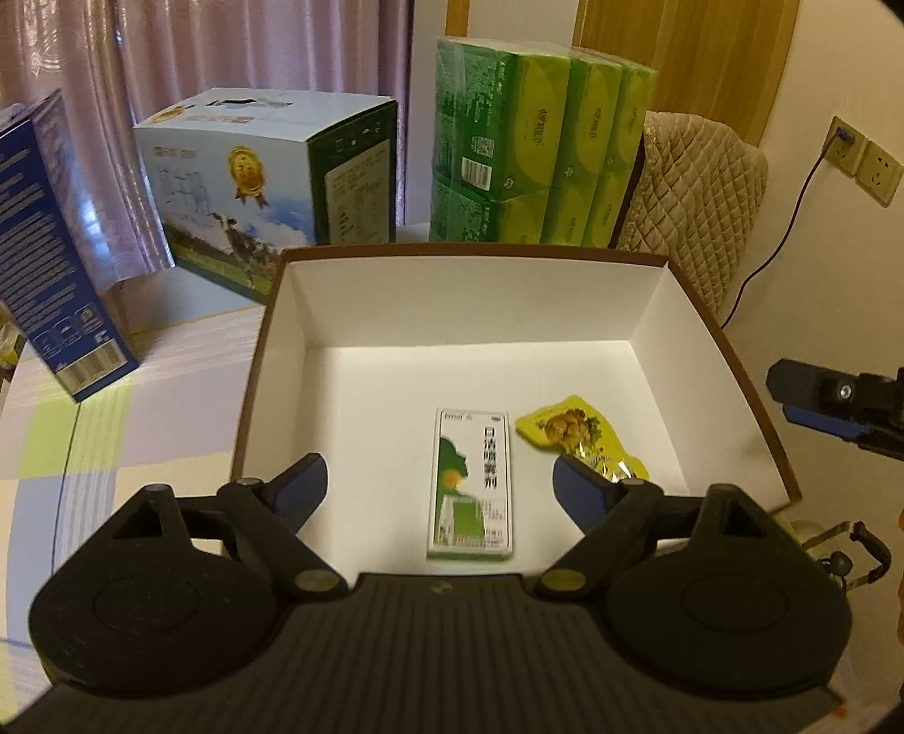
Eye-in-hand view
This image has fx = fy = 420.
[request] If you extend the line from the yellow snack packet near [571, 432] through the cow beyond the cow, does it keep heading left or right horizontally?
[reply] left
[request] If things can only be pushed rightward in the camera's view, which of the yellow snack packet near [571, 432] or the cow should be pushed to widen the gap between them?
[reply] the yellow snack packet
